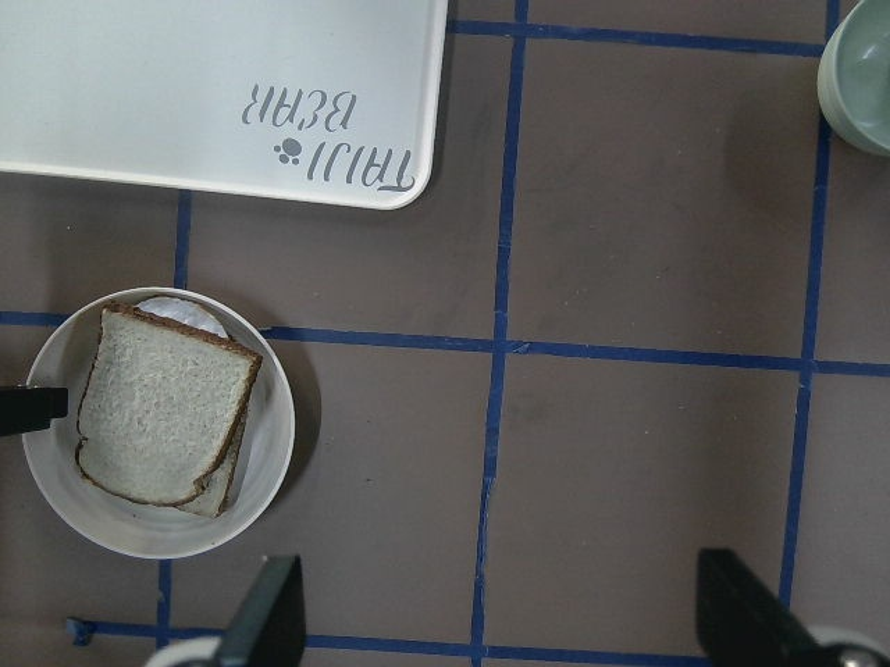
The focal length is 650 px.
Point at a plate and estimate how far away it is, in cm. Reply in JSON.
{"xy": [143, 531], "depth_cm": 48.9}
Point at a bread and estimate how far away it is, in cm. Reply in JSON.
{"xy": [162, 409], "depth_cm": 45.4}
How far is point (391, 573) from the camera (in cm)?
50.2
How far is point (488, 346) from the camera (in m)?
0.495
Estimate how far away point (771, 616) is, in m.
0.115
